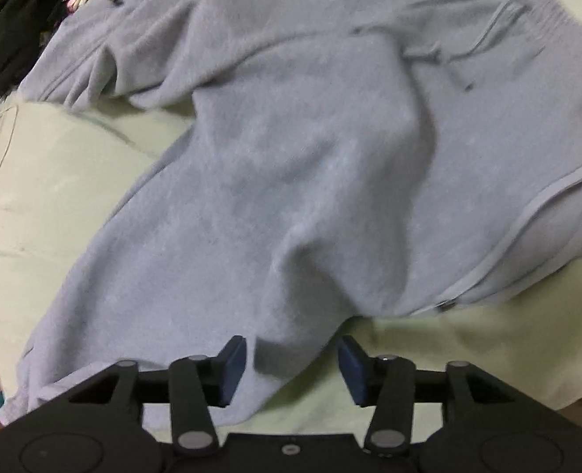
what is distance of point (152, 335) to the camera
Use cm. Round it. 26
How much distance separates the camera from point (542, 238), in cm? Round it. 14
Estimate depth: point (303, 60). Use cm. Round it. 18
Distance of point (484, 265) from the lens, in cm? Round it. 15
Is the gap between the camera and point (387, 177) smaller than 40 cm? Yep
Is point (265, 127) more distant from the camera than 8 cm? Yep
